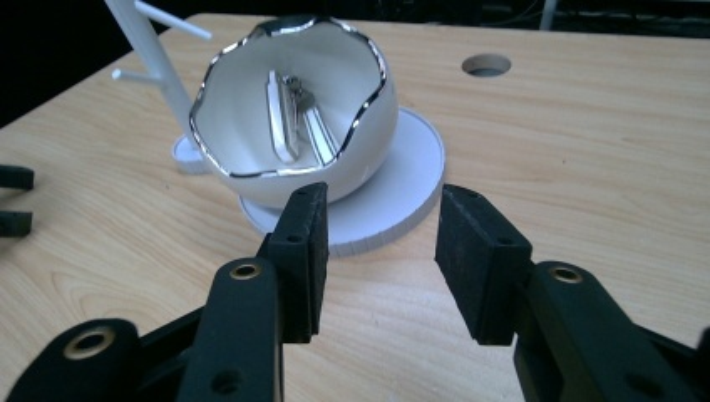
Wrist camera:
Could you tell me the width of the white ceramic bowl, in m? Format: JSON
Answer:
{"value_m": 0.123}
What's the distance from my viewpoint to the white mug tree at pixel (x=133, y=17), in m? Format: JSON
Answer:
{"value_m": 0.258}
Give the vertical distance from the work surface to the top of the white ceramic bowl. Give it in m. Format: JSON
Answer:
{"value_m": 0.116}
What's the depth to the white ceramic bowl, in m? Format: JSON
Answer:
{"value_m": 0.281}
